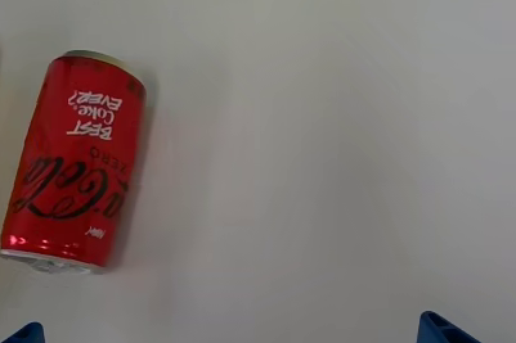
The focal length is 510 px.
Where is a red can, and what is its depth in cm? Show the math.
Location: (72, 180)
Edges: (24, 150), (130, 176)
Size in the image = √((130 − 24)² + (176 − 150)²) = 109 px
Physical size ≈ 5.2 cm
Distance = focal length × physical size / size in the image = 510 × 5.2 / 109 = 24.3 cm
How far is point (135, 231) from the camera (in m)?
0.27
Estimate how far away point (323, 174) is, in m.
0.25
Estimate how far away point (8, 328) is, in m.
0.27
